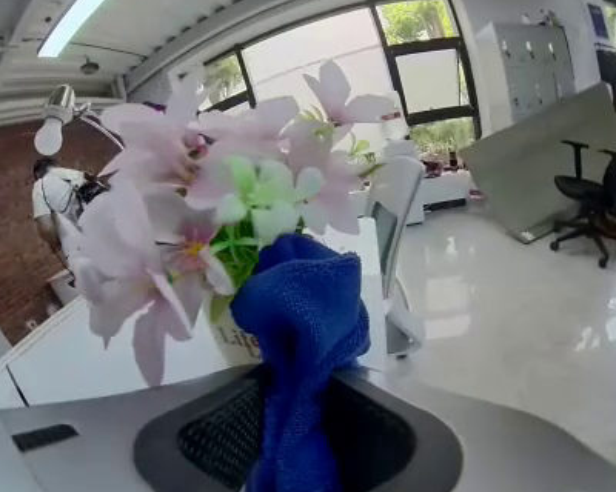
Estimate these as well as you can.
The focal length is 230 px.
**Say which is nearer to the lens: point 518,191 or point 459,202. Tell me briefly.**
Point 518,191 is closer.

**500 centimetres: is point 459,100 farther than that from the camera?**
no

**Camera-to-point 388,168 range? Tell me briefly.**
71 centimetres.

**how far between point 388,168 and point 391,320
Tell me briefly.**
About 47 centimetres, straight-line.

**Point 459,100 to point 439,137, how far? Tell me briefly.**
Roughly 51 centimetres.

